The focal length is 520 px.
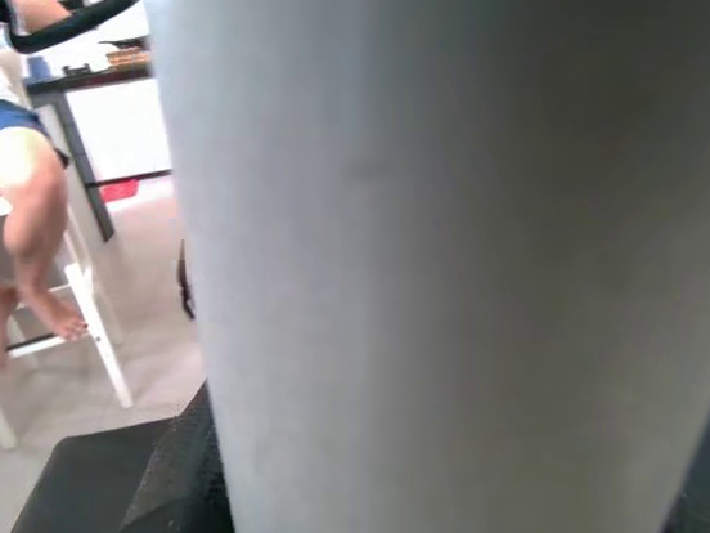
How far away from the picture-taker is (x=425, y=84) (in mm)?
41

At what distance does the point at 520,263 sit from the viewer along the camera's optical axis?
45mm

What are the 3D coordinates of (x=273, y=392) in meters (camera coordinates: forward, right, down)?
(0.056, -0.009, 0.014)

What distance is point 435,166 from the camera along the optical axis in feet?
0.142

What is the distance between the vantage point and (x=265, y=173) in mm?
48

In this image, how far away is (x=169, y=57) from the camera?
50 millimetres

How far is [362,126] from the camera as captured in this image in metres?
0.043

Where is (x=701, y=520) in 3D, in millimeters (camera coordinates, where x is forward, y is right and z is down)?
(64, 43, 31)

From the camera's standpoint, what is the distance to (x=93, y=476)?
25.9cm

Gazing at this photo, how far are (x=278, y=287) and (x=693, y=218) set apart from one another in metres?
0.038

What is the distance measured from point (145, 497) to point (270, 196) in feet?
0.137

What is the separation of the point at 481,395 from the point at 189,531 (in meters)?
0.038

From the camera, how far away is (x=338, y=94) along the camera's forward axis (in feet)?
0.141

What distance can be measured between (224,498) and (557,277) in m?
0.049

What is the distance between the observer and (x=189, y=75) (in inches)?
1.91

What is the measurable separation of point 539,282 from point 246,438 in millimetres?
37

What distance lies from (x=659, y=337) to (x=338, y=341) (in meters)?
0.030

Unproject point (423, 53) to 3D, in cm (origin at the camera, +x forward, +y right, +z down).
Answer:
(4.1, 0.5, -1.7)
